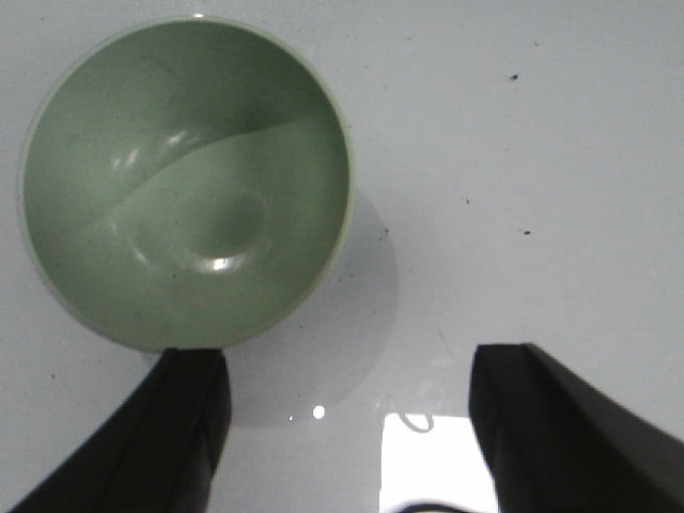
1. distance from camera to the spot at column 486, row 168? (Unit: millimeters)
About 278 mm.
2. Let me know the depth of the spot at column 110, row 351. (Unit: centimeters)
It's roughly 26.4 cm from the lens.
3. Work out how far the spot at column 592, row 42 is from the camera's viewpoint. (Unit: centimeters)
The camera is 28.9 cm from the spot at column 592, row 42.
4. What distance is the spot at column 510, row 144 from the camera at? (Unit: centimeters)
It's 28.0 cm away.
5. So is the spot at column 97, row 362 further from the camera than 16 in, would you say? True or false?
False
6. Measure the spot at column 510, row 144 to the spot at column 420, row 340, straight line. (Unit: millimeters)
Around 114 mm, point to point.
